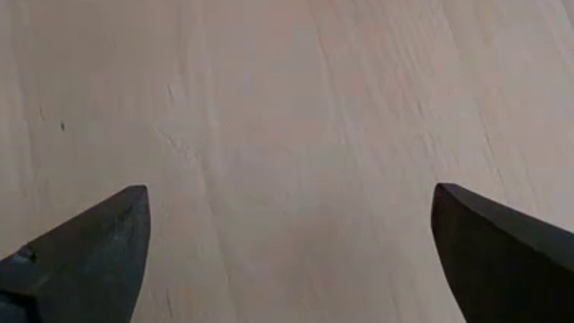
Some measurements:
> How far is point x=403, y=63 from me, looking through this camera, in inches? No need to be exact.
Approximately 6 in
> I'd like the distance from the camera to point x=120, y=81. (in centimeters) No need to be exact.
Approximately 14 cm
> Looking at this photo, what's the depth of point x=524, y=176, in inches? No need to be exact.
Approximately 7 in
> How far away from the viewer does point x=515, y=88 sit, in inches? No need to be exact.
Approximately 7 in
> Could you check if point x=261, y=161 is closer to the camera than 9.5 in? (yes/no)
Yes
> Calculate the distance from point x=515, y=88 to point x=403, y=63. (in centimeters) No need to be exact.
Approximately 4 cm
